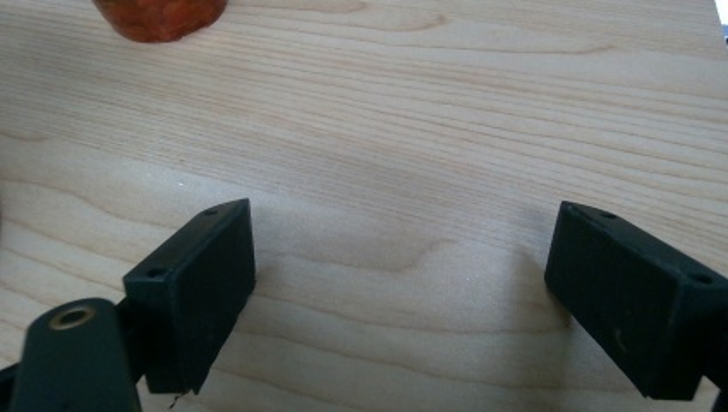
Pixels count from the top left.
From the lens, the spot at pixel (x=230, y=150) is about 12cm away.
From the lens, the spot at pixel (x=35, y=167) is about 12cm away.
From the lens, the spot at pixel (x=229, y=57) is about 14cm away.
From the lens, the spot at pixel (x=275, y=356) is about 9cm away.
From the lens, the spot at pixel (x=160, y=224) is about 11cm away.
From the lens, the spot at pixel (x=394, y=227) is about 11cm away.
